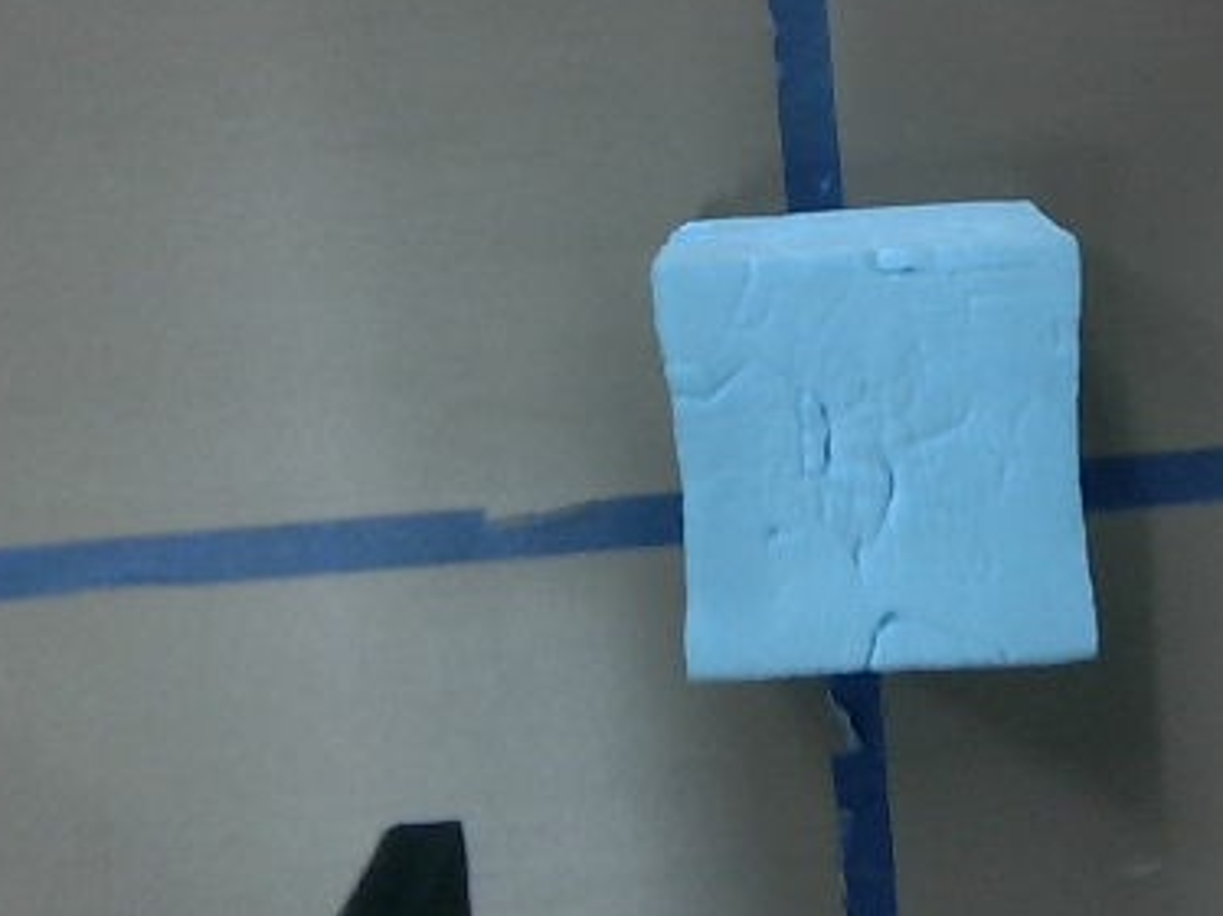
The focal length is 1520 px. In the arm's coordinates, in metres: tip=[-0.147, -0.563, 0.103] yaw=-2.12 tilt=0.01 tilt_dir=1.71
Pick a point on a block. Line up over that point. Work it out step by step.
Block: at (871, 364)
Going straight down, the gripper lands at: (897, 664)
Error right in the image ≈ -0.003 m
Error up in the image ≈ 0.043 m
Image right, in the arm's axes = (cos(yaw), sin(yaw)) = (cos(-2.12), sin(-2.12)) = (-0.522, -0.853)
Image up, in the arm's axes = (-sin(yaw), cos(yaw)) = (0.853, -0.522)
Move = error right · image right + error up · image up = -0.003 · (-0.522, -0.853) + 0.043 · (0.853, -0.522) = (0.038, -0.020) m
Target = tip + move = (-0.147, -0.563) + (0.038, -0.020) = (-0.109, -0.583) m
Distance to move = √(0.038² + (-0.020)²) = 0.043 m
Lined up before the move (within 0.02 m)? 0.043 ≥ 0.02, so no
